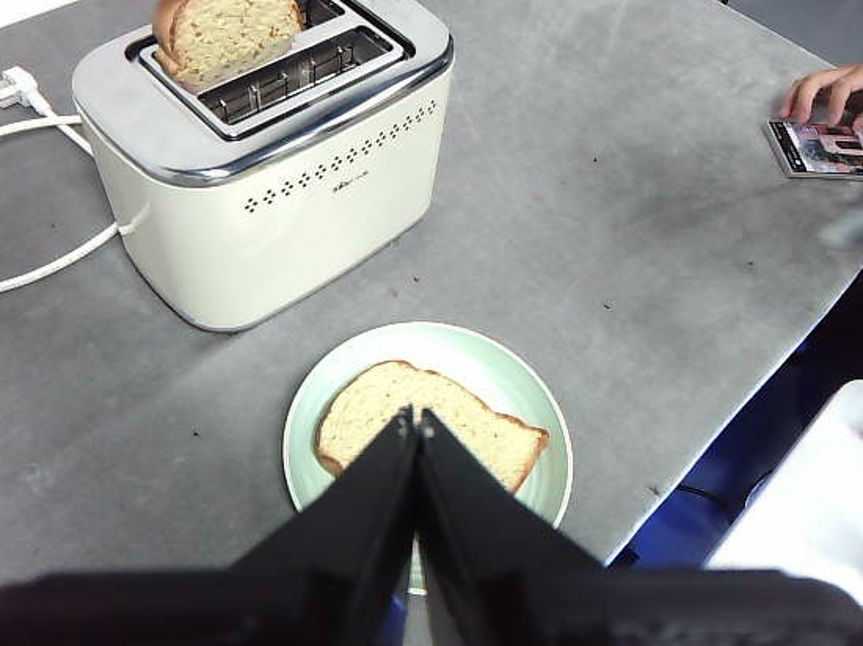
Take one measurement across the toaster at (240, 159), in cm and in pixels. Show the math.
True span ≈ 25.4 cm
Endpoints: (112, 206), (447, 86)
Span in the image = sqrt((447 - 112)^2 + (206 - 86)^2) = 356 px
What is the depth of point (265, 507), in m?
0.483
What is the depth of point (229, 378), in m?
0.538
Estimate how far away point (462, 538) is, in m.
0.085
